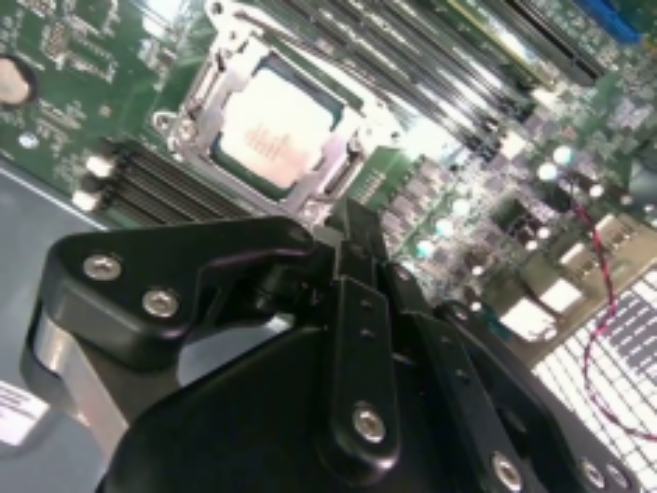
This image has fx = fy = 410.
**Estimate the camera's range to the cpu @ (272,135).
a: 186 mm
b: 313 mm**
a

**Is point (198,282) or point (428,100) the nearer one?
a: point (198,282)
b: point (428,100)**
a

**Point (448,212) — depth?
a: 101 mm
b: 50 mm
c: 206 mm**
c

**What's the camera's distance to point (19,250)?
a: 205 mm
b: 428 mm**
a

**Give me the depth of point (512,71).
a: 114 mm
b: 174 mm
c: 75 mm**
b

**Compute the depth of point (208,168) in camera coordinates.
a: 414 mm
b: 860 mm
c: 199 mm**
c

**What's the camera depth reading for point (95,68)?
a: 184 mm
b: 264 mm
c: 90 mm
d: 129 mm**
a

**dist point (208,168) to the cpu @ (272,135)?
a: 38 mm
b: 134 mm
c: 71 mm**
a

